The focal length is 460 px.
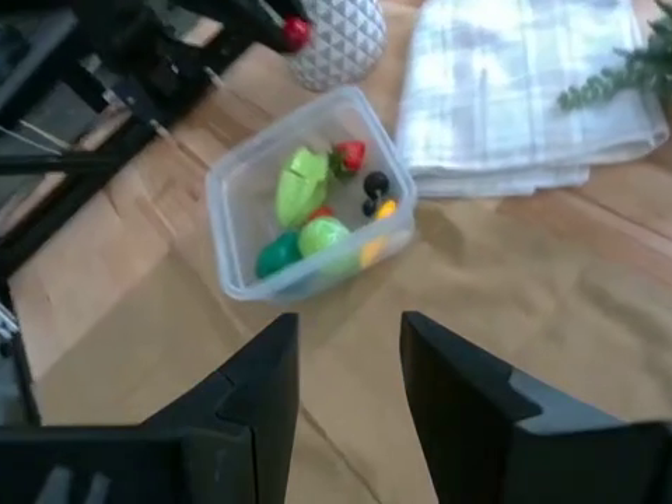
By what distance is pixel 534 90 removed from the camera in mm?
395

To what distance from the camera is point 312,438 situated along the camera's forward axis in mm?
339

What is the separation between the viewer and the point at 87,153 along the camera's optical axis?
620 millimetres

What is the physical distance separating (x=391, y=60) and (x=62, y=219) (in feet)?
1.652

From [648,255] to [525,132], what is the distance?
0.131 metres

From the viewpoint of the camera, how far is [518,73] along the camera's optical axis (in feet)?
1.350

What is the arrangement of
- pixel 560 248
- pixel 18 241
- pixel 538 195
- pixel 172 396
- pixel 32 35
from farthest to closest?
pixel 32 35 → pixel 18 241 → pixel 172 396 → pixel 538 195 → pixel 560 248

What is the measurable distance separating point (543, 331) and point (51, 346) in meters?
0.519

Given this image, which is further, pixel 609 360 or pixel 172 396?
pixel 172 396

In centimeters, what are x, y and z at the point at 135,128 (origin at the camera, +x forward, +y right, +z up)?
(65.6, -29.8, 18.4)

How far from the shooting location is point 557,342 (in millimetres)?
311

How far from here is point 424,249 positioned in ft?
1.251

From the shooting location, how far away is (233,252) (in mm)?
389

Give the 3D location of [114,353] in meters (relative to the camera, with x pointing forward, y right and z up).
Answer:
(0.464, -0.234, -0.107)

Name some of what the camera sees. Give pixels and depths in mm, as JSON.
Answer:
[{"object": "tupperware", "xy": [234, 259], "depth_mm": 385}]

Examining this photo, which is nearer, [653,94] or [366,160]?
[653,94]

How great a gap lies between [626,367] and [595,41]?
0.276m

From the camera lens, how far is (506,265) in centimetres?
34.9
